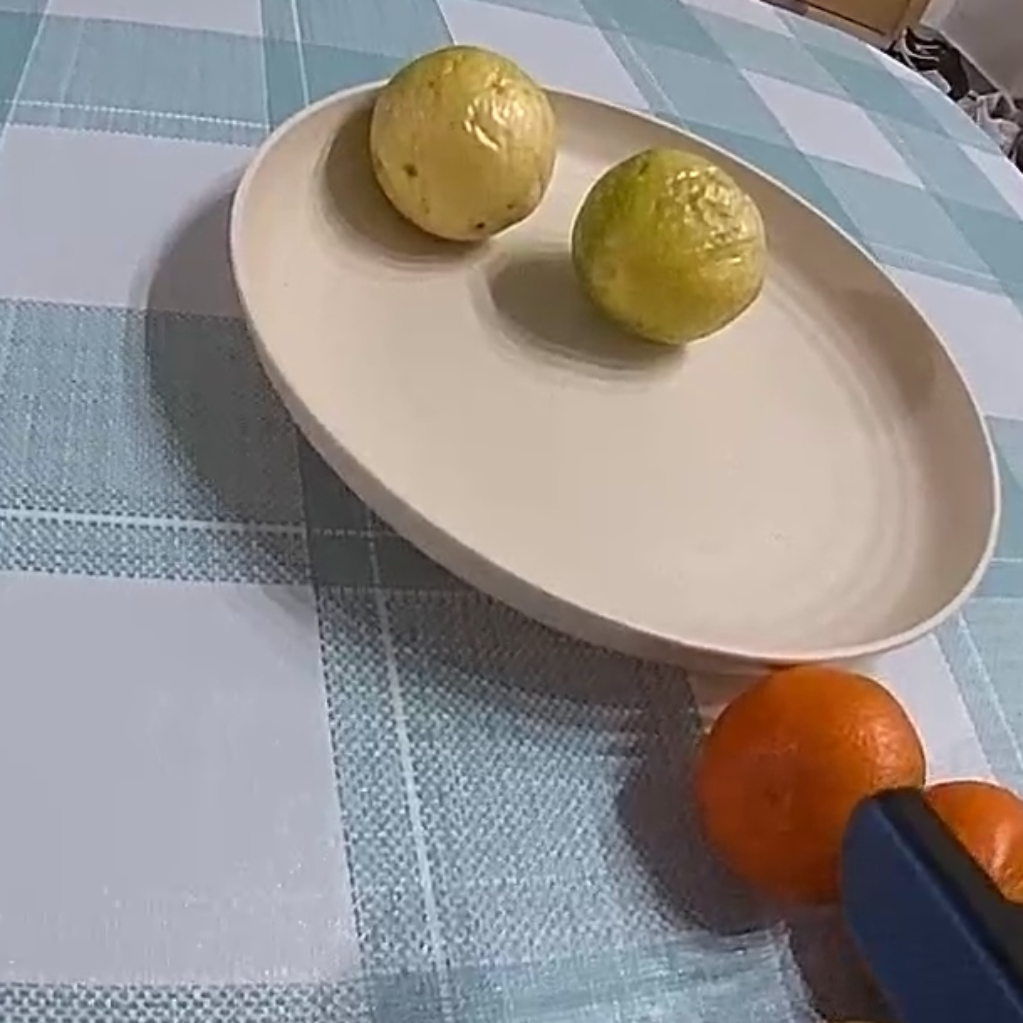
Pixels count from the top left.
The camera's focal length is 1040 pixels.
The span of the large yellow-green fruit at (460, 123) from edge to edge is 45 millimetres.
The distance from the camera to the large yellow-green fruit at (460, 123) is 233 millimetres.
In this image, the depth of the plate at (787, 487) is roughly 240 millimetres.
